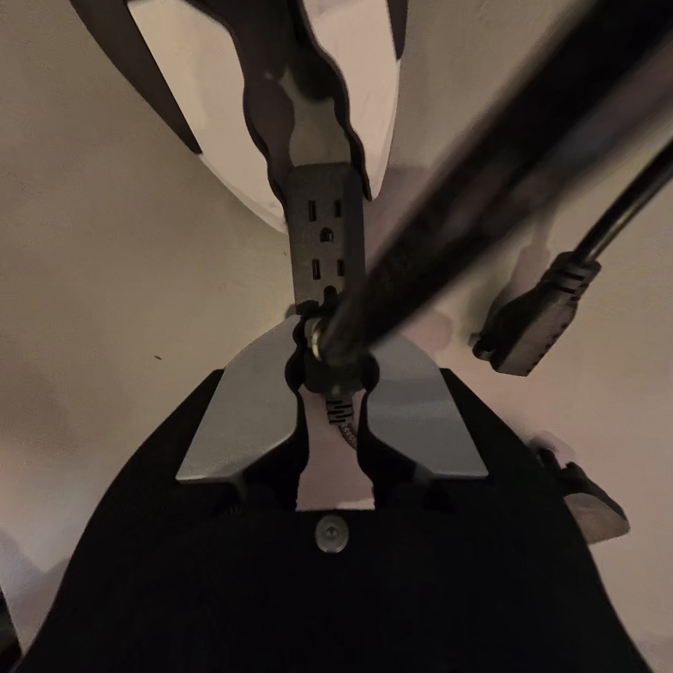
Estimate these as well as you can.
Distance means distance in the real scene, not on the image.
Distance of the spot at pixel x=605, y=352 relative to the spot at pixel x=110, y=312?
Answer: 0.307 meters
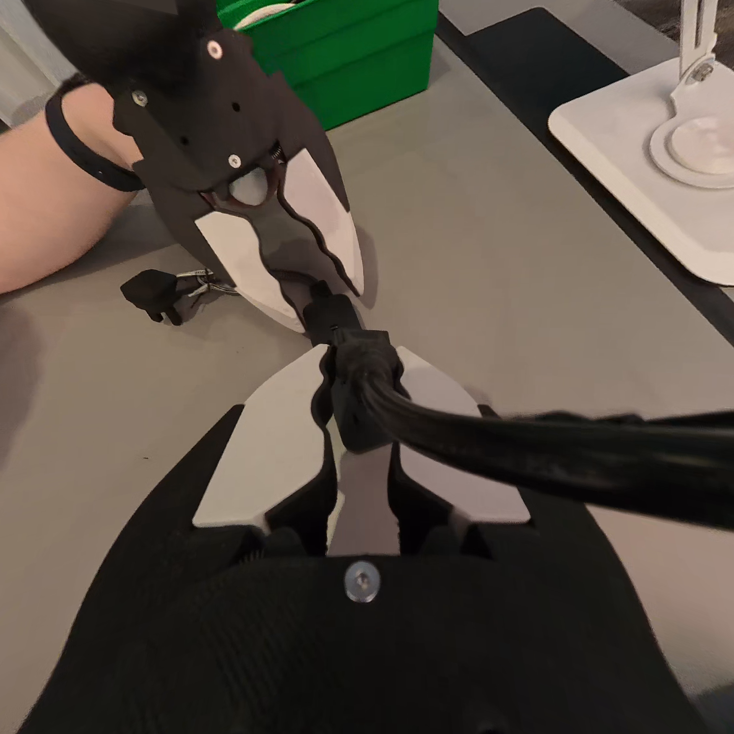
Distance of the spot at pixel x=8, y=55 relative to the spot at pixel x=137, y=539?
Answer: 2.941 meters
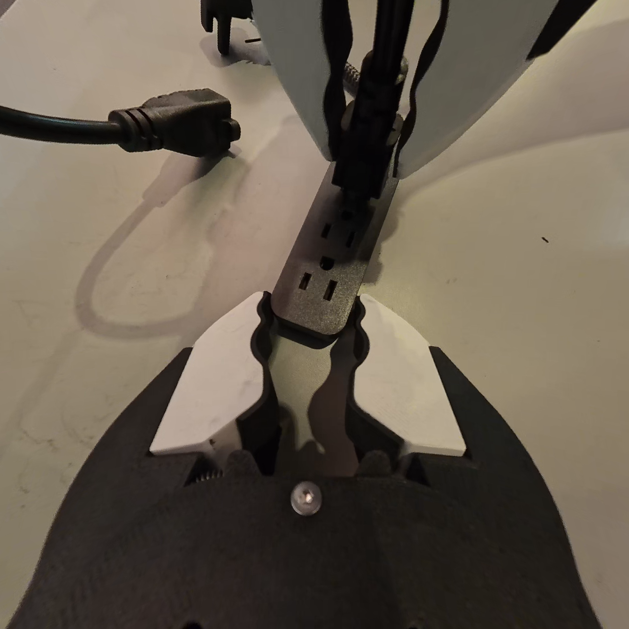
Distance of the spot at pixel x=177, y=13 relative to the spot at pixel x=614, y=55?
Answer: 0.328 meters
